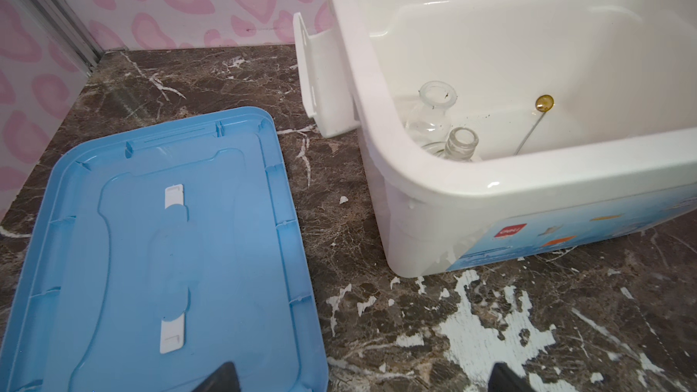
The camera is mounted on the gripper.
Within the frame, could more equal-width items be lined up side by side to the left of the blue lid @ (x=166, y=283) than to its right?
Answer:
no
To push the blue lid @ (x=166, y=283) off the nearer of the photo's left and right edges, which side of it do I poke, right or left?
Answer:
right
